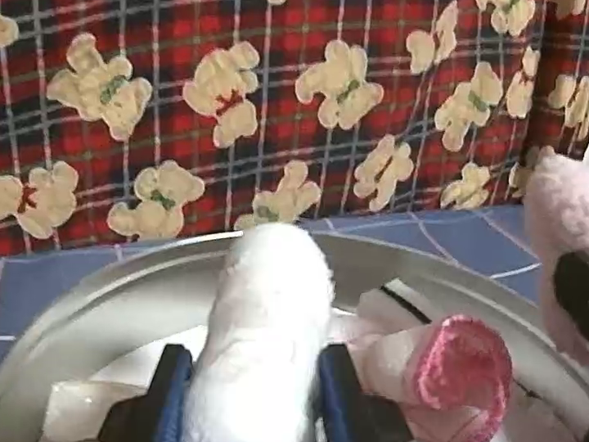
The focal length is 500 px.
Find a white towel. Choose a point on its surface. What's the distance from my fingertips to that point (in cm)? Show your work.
Where the fingertips would meet: at (253, 363), depth ≈ 13.1 cm
White towel: at (248, 425), depth ≈ 9.2 cm
Forward = object depth - fingertip depth = 9.2 - 13.1 = -3.9 cm
Right of the fingertips ≈ -0.1 cm
Down from the fingertips ≈ 0.2 cm
Total distance = √(forward² + right² + down²) = √((-3.9)² + (-0.1)² + 0.2²) = 3.9 cm
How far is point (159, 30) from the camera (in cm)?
32.2
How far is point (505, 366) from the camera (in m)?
0.162
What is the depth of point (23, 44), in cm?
28.4
